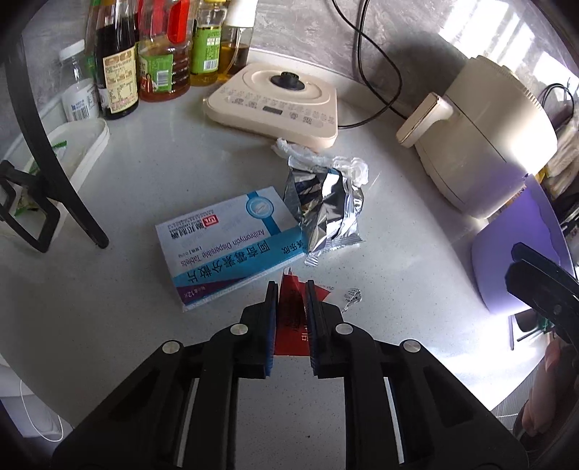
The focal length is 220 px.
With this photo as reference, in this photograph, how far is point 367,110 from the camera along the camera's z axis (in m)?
0.398

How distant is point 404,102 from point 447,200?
23.8cm

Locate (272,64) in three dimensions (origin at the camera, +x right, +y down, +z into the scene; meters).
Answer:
(-0.032, -0.323, 0.340)

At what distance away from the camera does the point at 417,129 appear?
0.281 meters

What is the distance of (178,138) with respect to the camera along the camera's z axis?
22.1 cm

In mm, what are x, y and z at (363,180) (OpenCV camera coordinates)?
(71, -49, 200)

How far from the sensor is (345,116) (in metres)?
0.349

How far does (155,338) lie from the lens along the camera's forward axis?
0.406 feet

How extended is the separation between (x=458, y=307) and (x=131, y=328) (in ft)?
1.127

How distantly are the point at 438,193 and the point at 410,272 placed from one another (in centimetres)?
19.7

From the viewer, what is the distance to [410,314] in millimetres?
189

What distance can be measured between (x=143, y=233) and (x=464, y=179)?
41.9 centimetres

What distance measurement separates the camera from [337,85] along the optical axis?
367mm

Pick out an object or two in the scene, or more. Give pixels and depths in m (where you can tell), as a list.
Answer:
- black rack leg (54, 163)
- beige induction cooker (275, 98): 0.266 m
- small clear scrap (351, 297)
- cream air fryer (481, 141)
- silver foil packet (326, 213): 0.177 m
- blue-and-white medicine box (228, 239): 0.154 m

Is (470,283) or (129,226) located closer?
(129,226)

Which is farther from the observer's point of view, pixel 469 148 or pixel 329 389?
pixel 469 148

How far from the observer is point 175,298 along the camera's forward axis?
0.470 feet

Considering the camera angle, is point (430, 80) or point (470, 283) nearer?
point (470, 283)
